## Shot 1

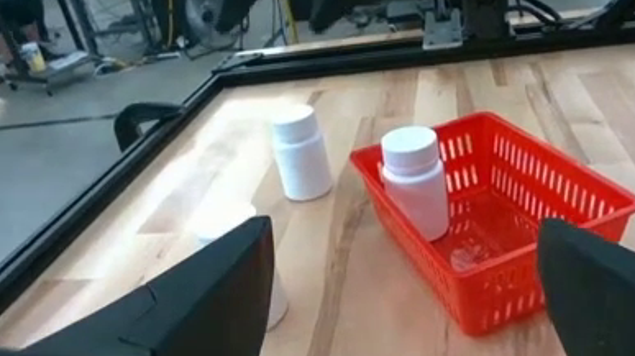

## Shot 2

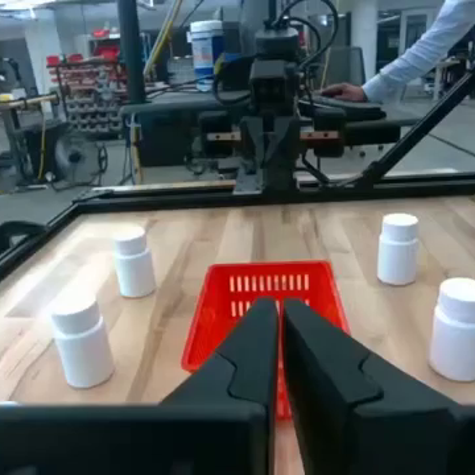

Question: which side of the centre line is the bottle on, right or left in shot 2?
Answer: right

